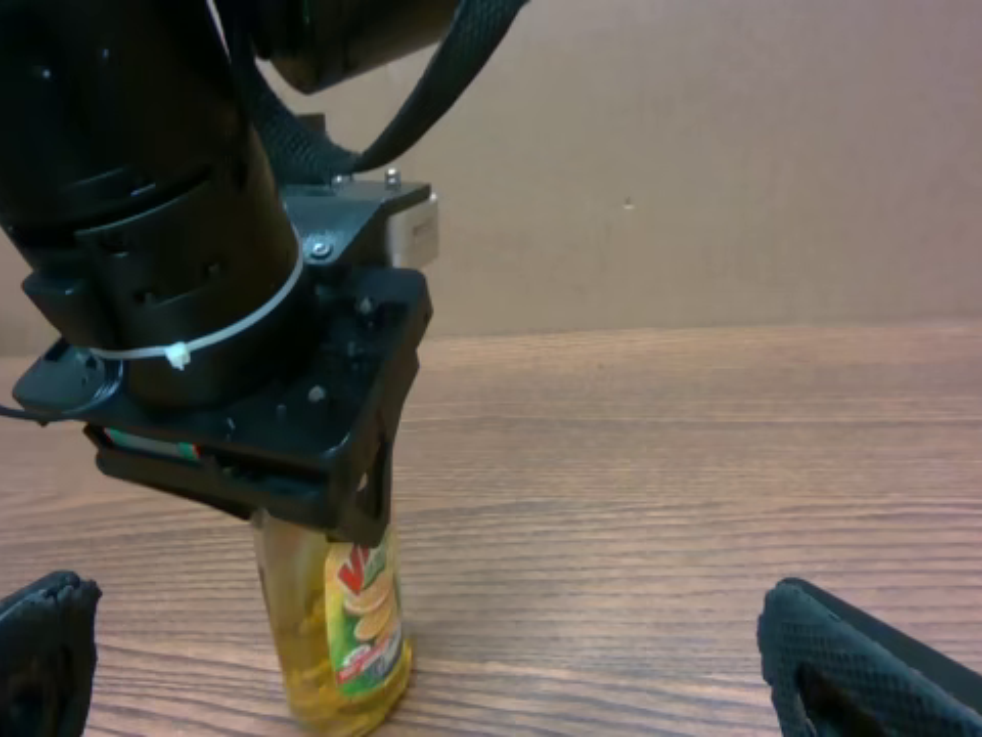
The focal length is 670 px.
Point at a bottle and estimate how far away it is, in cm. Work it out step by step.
Pixel: (330, 582)
Opposite edges: (273, 628), (399, 609)
Apparent size = sqrt((399 - 273)^2 + (628 - 609)^2) = 127 px
Actual size: about 4.9 cm
Depth = focal length * actual size / apparent size = 670 * 4.9 / 127 = 25.9 cm
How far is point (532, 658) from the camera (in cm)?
30.4
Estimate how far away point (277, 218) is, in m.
0.154
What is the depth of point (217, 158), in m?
0.132
